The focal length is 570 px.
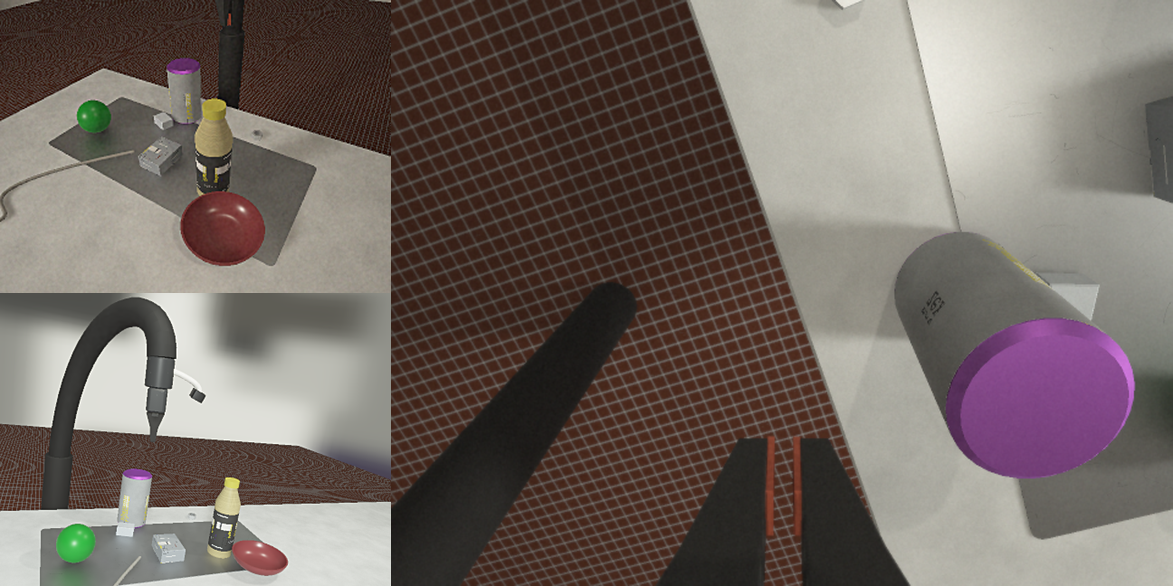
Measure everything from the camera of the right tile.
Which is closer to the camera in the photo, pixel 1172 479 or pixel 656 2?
pixel 1172 479

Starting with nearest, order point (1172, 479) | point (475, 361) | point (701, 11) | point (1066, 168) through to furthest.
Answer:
point (701, 11), point (1066, 168), point (1172, 479), point (475, 361)

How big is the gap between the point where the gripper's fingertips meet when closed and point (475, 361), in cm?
113.4

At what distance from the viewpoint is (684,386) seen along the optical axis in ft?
3.666

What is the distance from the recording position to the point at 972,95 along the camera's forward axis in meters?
0.280

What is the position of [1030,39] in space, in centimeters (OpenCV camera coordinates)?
(11.7, -11.9, 27.0)

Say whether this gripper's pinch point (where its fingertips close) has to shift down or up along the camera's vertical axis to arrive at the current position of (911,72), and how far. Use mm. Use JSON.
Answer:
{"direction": "up", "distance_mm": 147}

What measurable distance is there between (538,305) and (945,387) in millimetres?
995

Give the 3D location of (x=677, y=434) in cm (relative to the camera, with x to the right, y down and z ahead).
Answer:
(-21.1, 28.4, 115.7)

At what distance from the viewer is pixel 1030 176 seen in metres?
0.293

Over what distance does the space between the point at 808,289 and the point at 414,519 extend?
418mm

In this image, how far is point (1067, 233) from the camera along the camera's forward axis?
0.996 feet

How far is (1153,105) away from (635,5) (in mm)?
808

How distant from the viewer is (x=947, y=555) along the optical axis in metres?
0.386

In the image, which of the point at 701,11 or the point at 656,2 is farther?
the point at 656,2

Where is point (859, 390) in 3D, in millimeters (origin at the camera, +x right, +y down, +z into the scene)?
(46, 59, 342)

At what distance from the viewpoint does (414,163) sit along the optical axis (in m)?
0.971

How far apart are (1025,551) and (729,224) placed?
0.728 m

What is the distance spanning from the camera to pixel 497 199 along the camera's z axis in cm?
99.1

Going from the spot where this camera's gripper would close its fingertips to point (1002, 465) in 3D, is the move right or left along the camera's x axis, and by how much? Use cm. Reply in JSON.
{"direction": "right", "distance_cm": 8.0}

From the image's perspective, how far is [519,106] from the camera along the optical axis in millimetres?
936

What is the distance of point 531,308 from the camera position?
3.493ft

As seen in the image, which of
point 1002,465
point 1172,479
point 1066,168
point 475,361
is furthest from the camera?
point 475,361

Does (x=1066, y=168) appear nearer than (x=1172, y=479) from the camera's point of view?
Yes

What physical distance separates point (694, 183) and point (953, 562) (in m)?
0.742

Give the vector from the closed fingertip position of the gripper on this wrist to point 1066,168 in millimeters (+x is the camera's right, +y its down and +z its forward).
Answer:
(144, -103, 151)

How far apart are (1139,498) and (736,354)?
0.791 meters
